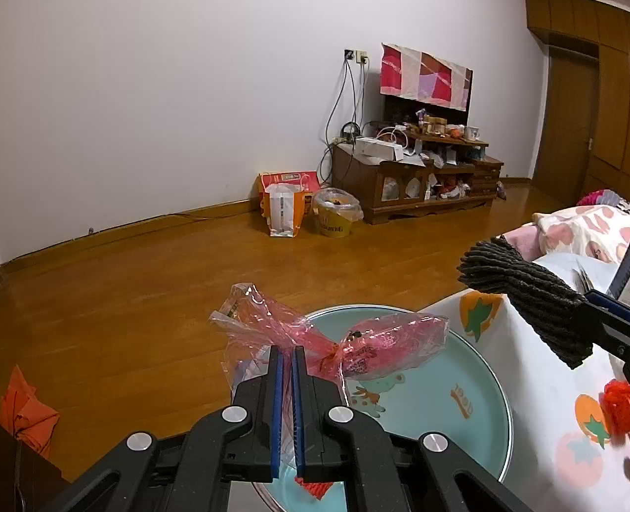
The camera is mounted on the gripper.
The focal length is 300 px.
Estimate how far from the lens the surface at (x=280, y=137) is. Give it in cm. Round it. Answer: That's 179 cm.
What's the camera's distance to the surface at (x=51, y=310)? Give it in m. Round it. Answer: The surface at (x=51, y=310) sits about 1.01 m away.
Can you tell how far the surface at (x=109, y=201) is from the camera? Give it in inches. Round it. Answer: Somewhere near 58 in.
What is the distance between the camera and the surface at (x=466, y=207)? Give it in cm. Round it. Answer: The depth is 222 cm.
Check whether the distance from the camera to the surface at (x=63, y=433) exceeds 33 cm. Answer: yep
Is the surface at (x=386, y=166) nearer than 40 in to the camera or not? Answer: nope
